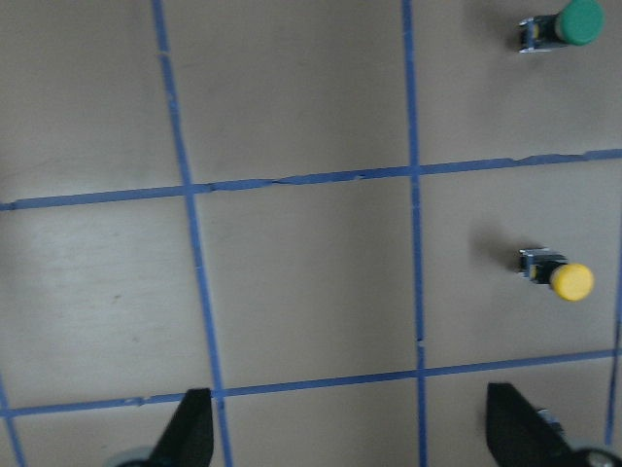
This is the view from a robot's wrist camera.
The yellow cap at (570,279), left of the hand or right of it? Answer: right
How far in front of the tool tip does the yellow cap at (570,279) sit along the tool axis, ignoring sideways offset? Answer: 11.0 inches
